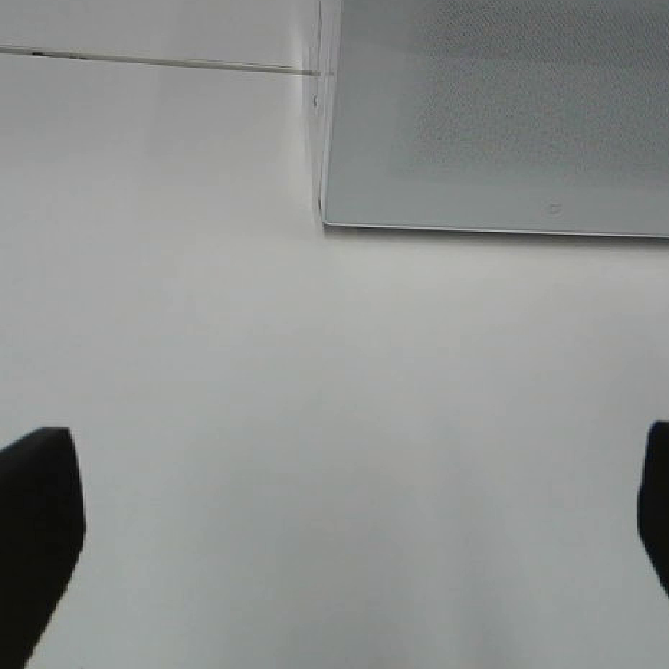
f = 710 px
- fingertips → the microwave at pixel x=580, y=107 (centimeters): 39
